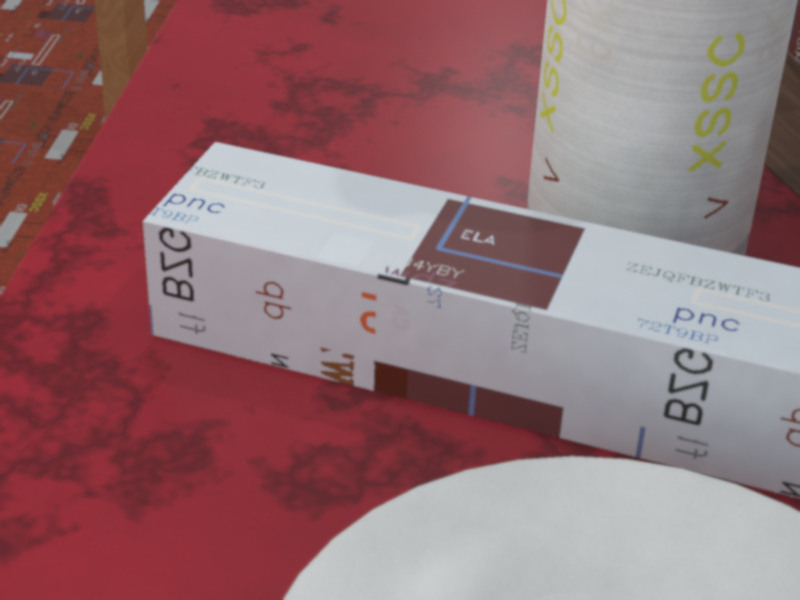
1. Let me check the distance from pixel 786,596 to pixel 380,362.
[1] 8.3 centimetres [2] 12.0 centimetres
[2] 12.0 centimetres
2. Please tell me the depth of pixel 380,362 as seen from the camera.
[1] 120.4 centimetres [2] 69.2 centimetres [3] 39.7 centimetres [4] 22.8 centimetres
[3] 39.7 centimetres
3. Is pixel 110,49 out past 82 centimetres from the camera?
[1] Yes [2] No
[1] Yes
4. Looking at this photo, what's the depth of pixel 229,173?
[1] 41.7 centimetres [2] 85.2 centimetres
[1] 41.7 centimetres
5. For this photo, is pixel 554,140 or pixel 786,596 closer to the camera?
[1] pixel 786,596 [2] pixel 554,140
[1] pixel 786,596
